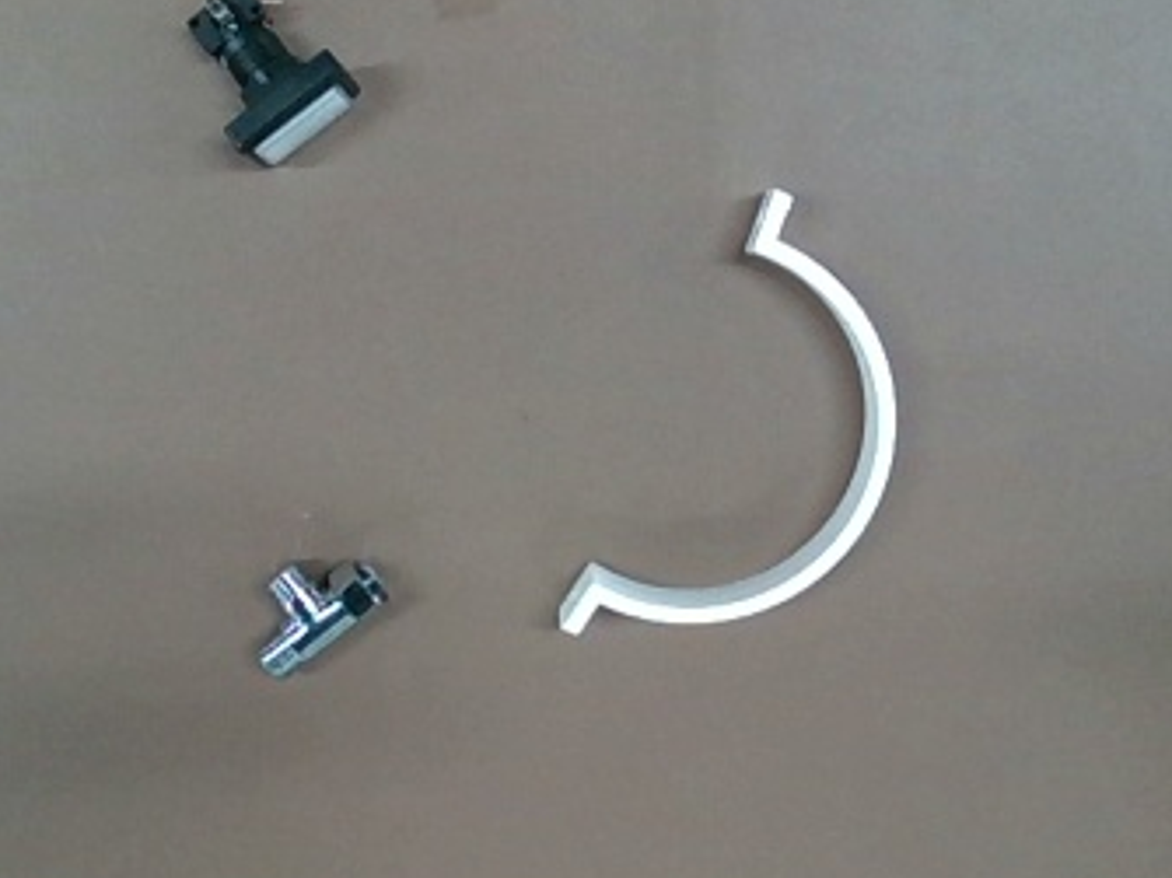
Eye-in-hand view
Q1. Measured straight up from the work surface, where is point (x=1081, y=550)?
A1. 0.0 centimeters

